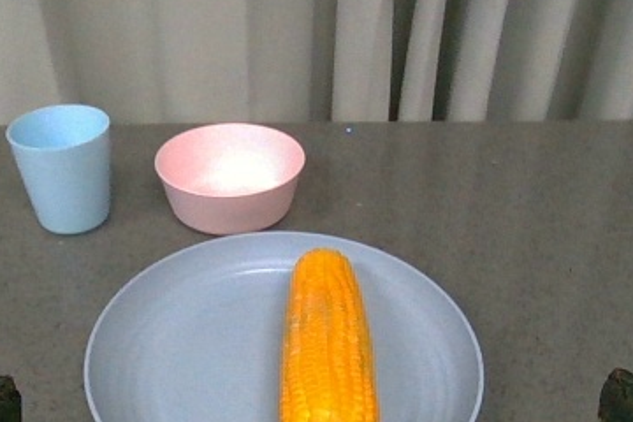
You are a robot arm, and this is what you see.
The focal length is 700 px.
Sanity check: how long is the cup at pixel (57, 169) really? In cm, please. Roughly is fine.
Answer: It's 10 cm long.
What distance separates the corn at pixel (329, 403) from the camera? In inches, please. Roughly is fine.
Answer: I'd estimate 13 in.
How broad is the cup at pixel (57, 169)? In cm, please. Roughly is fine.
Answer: My estimate is 7 cm.
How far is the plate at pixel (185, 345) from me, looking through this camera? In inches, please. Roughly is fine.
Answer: It's 17 in away.
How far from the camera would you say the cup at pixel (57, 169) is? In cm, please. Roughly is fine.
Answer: Close to 51 cm.
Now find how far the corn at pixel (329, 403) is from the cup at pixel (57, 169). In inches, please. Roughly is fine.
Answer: They're about 11 in apart.
